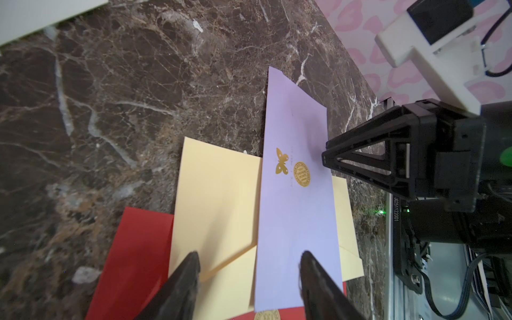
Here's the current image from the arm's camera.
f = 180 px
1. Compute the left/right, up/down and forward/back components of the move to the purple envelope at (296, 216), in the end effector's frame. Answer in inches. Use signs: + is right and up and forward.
[1.8, -1.5, 2.8]
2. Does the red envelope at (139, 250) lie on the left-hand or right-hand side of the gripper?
left
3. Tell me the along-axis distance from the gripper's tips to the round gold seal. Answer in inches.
4.2
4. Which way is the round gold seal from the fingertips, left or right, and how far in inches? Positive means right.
2.2
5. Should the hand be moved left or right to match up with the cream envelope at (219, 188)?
left
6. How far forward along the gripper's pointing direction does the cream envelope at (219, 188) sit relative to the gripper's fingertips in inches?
2.0
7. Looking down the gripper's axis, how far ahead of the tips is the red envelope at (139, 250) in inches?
0.3
